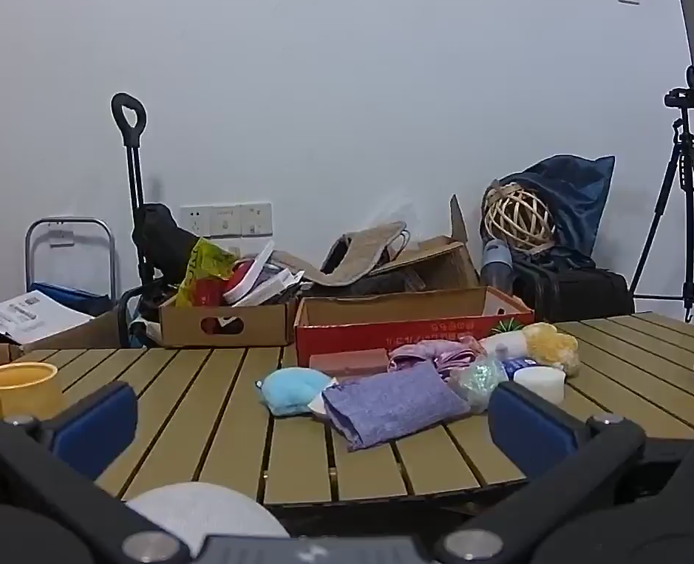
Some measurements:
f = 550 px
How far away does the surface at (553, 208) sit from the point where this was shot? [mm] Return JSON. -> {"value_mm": 1329}
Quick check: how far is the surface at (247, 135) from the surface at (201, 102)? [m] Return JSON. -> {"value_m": 0.168}
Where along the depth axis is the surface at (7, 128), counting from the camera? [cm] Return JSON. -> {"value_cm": 143.1}
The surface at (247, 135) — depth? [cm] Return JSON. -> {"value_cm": 147.6}
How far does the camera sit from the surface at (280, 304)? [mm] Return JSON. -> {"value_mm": 924}
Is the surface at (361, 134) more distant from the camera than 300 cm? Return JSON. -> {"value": false}
